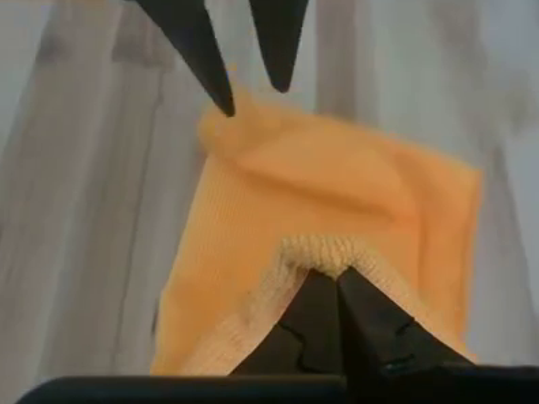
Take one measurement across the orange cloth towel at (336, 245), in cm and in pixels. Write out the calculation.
Actual size ≈ 16.5 cm
Opposite edges: (185, 232), (469, 257)
Size in pixels = √((469 - 185)² + (257 - 232)²) = 285 px
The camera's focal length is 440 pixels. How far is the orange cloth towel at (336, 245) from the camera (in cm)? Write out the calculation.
Distance from the camera = focal length × actual size / size in pixels = 440 × 16.5 / 285 = 25.5 cm
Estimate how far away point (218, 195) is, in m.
0.249
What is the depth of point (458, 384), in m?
0.042
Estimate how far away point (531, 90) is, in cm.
32.7
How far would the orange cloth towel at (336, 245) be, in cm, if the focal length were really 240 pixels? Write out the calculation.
Distance from the camera = focal length × actual size / size in pixels = 240 × 16.5 / 285 = 13.9 cm
